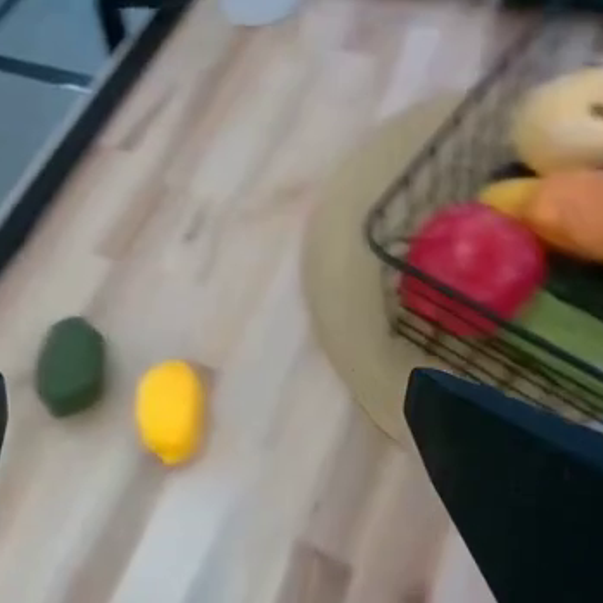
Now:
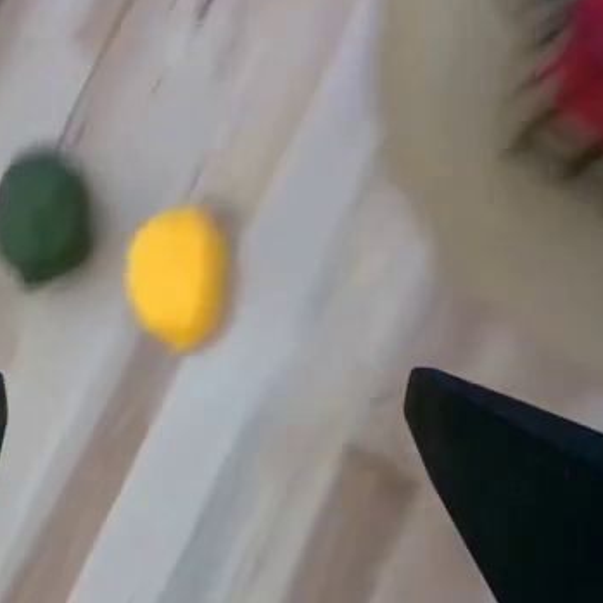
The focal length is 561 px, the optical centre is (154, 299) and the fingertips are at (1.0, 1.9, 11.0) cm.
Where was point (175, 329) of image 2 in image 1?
[166, 445]
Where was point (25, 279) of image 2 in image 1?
[54, 411]
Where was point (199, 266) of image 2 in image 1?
[188, 400]
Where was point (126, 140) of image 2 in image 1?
[133, 318]
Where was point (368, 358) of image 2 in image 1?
[308, 476]
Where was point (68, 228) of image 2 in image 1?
[92, 373]
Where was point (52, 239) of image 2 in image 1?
[81, 380]
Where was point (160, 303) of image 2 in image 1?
[159, 423]
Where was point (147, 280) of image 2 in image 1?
[151, 407]
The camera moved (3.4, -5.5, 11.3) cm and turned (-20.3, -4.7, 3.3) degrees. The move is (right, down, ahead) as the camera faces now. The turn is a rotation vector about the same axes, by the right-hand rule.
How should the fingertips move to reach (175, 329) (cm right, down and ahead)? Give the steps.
Same point in image 1: (166, 445)
Lens distortion: small
With the camera's turn undone = (166, 445) rotated by (20.3, 4.7, -3.3) degrees = (214, 241)
Disparity in y = 241 − 329 = -88 px
Pixels from centre = 241 − 299 = -58 px
Depth = (focal length × move down − pixels from centre × move ahead) ÷ disparity = (561 × (-5.5) − (-58) × 11.3) ÷ (-88) = (-3085.5 − (-655.4)) ÷ (-88) = -2430.1 ÷ (-88) = 27.6 cm
Right of the camera = (x − centre x) × depth ÷ focal length = (175 − 154) × 27.6 ÷ 561 = 1.0 cm
Down from the camera = (y − centre y) × depth ÷ focal length = (329 − 299) × 27.6 ÷ 561 = 1.5 cm
From the fingertips = (right, down, depth) − fingertips = (1.0, 1.5, 27.6) − (1.0, 1.9, 11.0) = (0.0, -0.4, 16.6) cm
If I closed now, would that point be between the fingertips? no
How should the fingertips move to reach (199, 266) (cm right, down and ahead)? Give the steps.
Same point in image 1: (188, 400)
Lens distortion: small
With the camera's turn undone = (188, 400) rotated by (20.3, 4.7, -3.3) degrees = (235, 196)
Disparity in y = 196 − 266 = -70 px
Pixels from centre = 196 − 299 = -103 px
Depth = (focal length × move down − pixels from centre × move ahead) ÷ disparity = (561 × (-5.5) − (-103) × 11.3) ÷ (-70) = (-3085.5 − (-1163.9)) ÷ (-70) = -1921.6 ÷ (-70) = 27.5 cm
Right of the camera = (x − centre x) × depth ÷ focal length = (199 − 154) × 27.5 ÷ 561 = 2.2 cm
Down from the camera = (y − centre y) × depth ÷ focal length = (266 − 299) × 27.5 ÷ 561 = -1.6 cm
From the fingertips = (right, down, depth) − fingertips = (2.2, -1.6, 27.5) − (1.0, 1.9, 11.0) = (1.2, -3.5, 16.5) cm
If I closed now, would that point be between the fingertips? no
